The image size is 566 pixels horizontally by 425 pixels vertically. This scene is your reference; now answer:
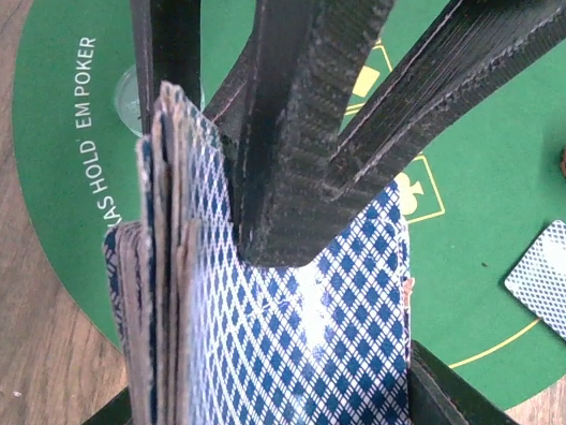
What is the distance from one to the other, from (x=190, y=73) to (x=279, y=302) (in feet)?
0.16

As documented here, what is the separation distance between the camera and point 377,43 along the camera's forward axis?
31.4 cm

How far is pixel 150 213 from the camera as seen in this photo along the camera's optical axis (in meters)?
0.06

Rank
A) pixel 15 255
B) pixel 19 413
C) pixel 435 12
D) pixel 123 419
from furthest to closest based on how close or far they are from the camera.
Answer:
pixel 435 12, pixel 15 255, pixel 19 413, pixel 123 419

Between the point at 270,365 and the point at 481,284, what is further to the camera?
the point at 481,284

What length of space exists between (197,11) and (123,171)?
22.7cm

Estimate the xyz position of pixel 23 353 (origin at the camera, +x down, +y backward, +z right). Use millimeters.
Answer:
(88, -264, -162)

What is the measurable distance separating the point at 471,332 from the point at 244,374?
0.793 feet

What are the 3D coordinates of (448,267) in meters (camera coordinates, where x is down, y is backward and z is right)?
(0.037, -0.278, 0.111)

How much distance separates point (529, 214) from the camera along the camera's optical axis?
0.940 feet

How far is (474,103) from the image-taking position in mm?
67

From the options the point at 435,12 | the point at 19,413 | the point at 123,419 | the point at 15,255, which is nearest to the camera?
the point at 123,419

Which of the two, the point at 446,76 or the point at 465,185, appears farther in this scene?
the point at 465,185

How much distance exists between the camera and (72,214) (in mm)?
282

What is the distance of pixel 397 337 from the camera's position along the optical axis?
0.08 meters

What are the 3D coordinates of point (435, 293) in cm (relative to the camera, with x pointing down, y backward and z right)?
(5.4, -27.4, 10.1)

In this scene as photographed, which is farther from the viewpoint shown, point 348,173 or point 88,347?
point 88,347

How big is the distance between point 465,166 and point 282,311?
25.9cm

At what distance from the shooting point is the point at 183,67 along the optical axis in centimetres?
8.4

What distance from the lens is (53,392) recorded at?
0.851ft

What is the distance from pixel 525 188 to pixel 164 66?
28.7cm

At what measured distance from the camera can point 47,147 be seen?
0.29m

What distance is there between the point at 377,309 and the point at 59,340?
0.25 metres
